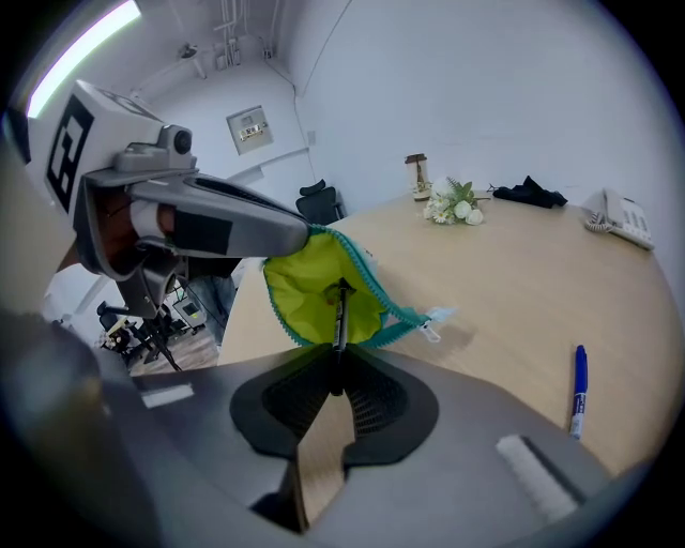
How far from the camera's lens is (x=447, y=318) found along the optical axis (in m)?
0.164

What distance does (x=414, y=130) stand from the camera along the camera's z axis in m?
0.661

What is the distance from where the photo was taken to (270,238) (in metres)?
0.086

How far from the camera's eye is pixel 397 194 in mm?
1046

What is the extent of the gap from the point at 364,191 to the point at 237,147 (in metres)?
1.700

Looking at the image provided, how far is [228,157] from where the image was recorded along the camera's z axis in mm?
1503

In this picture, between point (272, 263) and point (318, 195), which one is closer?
point (272, 263)

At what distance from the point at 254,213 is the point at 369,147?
4.276 feet

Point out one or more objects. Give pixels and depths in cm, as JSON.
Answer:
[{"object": "black pen", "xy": [339, 318], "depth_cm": 12.4}]

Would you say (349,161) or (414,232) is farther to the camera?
(349,161)

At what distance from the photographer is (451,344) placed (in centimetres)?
13.8

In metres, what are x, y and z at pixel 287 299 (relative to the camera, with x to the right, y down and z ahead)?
(-0.043, 0.024, 0.120)

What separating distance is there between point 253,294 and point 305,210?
5.680ft

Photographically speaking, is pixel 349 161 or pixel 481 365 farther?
pixel 349 161

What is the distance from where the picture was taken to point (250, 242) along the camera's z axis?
0.081 metres

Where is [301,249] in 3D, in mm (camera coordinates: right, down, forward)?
(-29, -13, 109)

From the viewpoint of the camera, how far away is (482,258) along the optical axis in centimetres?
22.3

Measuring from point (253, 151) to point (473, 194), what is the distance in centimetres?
230.0
